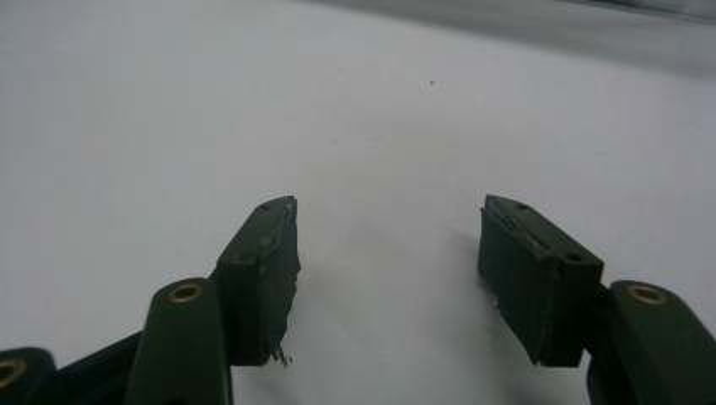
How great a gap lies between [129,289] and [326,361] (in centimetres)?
7.1

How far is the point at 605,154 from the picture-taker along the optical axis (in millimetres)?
126

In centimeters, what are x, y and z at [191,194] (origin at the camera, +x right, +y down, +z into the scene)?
(-6.2, -0.3, 13.8)

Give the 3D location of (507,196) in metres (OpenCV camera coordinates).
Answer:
(0.050, -0.002, 0.121)

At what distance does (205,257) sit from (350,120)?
0.247 feet

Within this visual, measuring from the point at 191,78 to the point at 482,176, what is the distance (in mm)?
143

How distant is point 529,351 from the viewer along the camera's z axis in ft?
0.242

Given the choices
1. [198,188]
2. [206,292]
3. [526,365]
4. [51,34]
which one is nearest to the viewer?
[206,292]

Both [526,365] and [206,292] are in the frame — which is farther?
[526,365]

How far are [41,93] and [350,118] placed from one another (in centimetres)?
16.3

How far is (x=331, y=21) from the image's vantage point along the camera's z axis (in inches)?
7.41

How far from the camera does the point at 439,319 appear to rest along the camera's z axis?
10.3 centimetres

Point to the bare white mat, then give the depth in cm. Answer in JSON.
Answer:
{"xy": [254, 102], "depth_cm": 16.2}

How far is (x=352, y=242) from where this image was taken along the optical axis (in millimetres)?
120

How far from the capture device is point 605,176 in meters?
0.121

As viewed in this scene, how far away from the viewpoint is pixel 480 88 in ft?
0.490

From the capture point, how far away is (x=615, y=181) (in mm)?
120

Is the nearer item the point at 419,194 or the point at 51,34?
the point at 419,194
